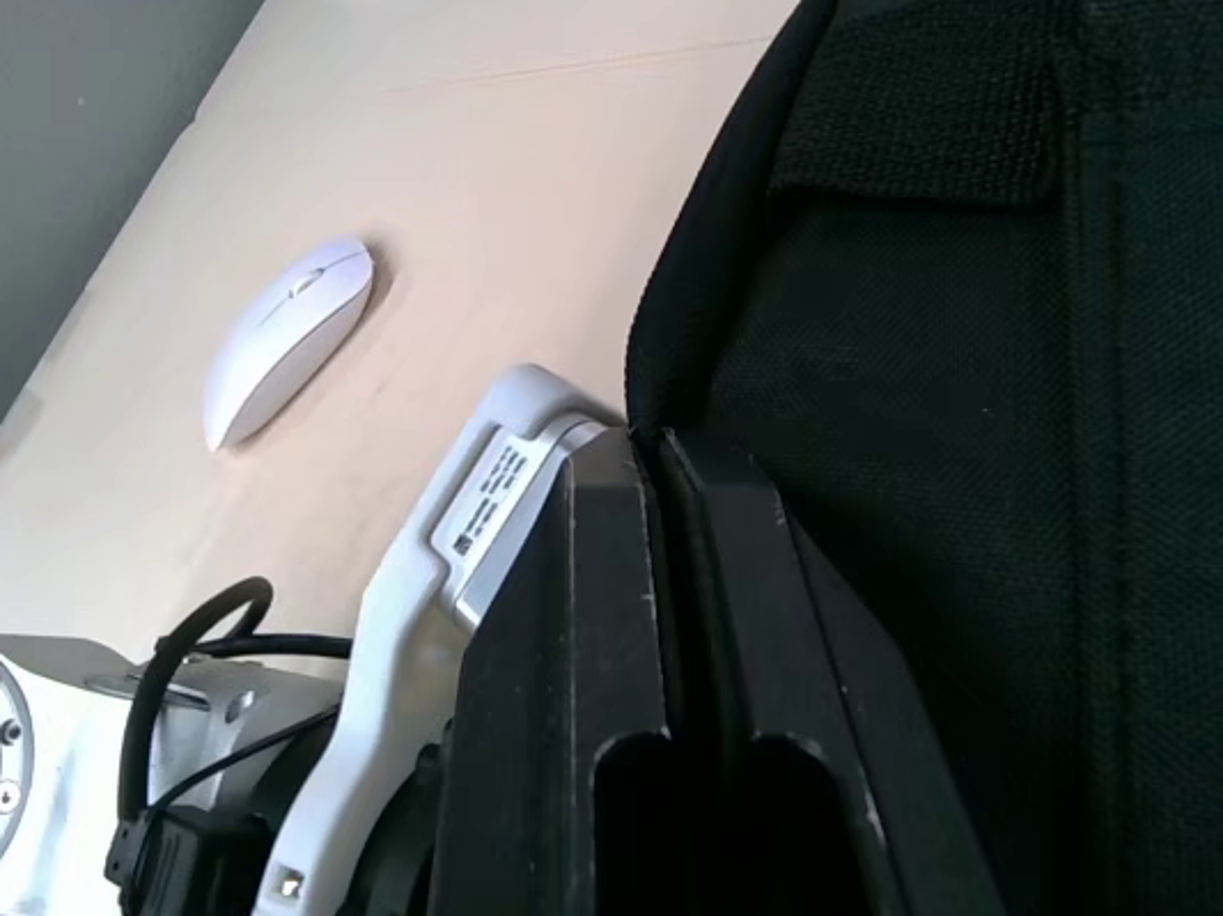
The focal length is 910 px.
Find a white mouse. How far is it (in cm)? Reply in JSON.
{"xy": [292, 329], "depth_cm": 36.8}
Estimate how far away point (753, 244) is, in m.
0.120
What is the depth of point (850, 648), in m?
0.064
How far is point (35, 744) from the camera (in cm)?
18.5
